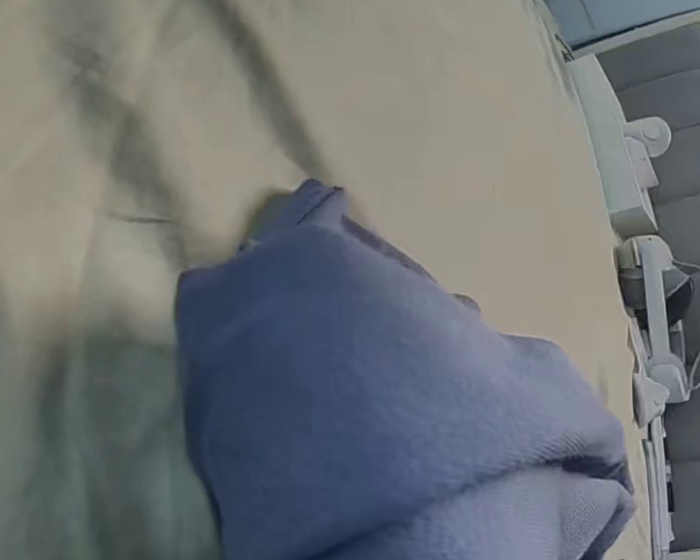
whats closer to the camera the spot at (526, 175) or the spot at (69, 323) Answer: The spot at (69, 323)
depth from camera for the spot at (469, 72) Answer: 286 mm
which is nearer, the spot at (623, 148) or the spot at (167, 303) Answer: The spot at (167, 303)
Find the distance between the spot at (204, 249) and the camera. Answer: 95 mm
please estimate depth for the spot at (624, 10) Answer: 2326 mm
